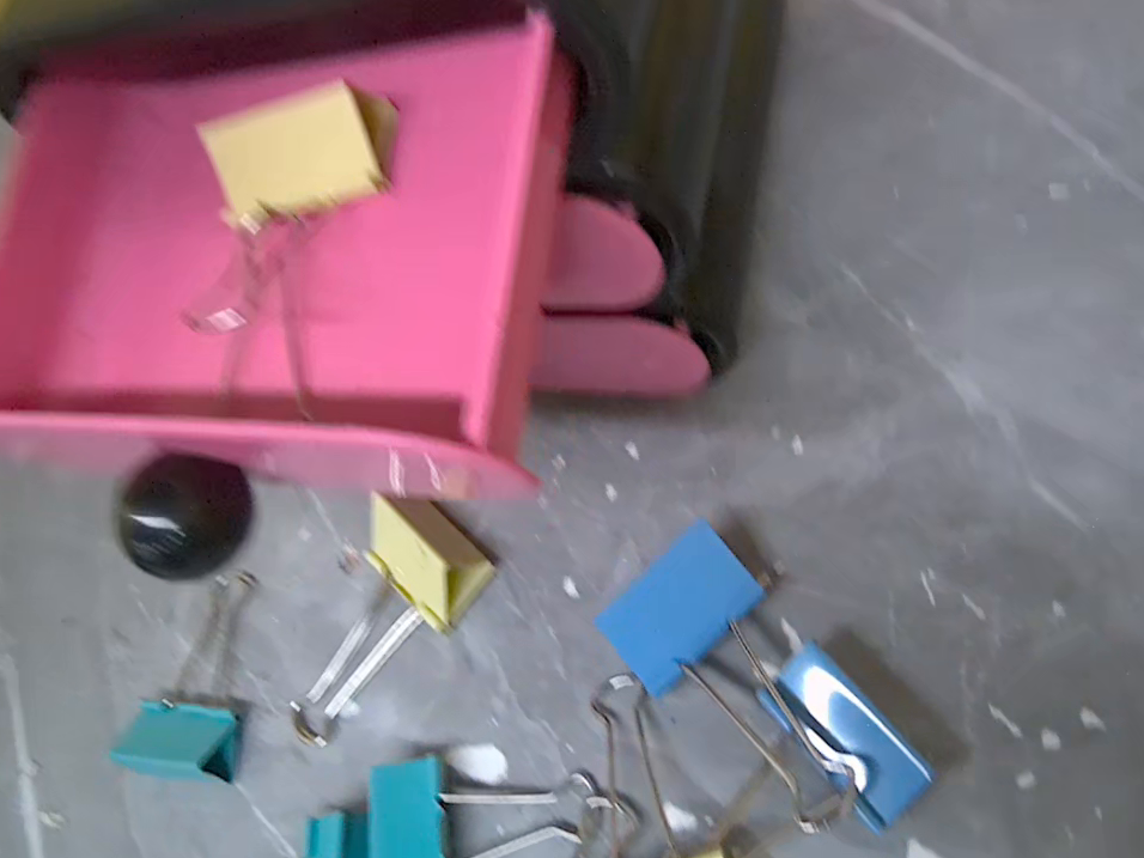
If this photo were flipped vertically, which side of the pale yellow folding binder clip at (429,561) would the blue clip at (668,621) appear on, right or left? right
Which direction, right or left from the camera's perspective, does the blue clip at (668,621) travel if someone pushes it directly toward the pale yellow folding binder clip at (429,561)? left
